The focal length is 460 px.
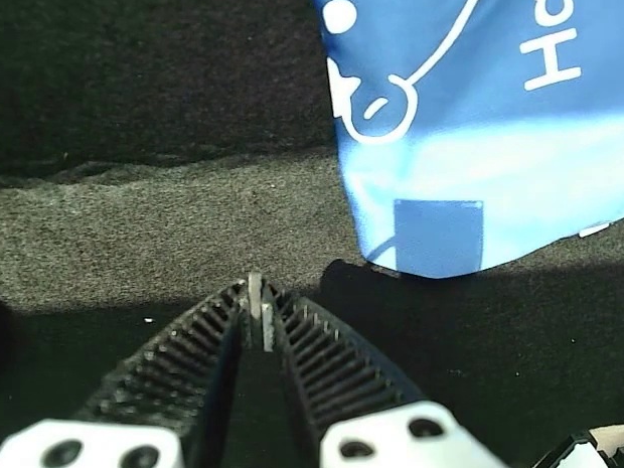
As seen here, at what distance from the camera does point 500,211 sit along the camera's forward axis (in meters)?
0.193

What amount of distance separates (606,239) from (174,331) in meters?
0.199

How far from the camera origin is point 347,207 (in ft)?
0.668

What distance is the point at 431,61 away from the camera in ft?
0.540

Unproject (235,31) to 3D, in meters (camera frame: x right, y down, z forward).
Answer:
(-0.029, -0.076, 0.171)

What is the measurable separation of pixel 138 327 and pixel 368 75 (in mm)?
159

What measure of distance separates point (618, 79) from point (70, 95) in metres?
0.205

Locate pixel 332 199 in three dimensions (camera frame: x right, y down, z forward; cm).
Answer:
(0.9, -1.5, 20.1)

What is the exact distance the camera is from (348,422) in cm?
8.2

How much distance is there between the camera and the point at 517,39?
6.40 inches

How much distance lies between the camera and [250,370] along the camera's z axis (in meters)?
0.238

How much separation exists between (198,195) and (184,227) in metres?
0.017

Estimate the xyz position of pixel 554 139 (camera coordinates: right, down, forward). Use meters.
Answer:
(0.093, -0.036, 0.178)

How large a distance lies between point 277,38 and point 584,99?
11.6cm

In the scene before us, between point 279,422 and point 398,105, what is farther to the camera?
point 279,422

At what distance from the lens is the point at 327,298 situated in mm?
223

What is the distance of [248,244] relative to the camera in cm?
20.8

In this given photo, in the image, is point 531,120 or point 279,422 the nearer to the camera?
point 531,120

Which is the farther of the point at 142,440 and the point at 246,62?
the point at 246,62

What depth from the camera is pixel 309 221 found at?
0.672ft

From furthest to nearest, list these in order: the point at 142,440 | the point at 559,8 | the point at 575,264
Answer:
the point at 575,264 → the point at 559,8 → the point at 142,440

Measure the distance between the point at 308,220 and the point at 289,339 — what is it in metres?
0.103

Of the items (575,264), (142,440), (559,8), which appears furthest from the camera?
(575,264)
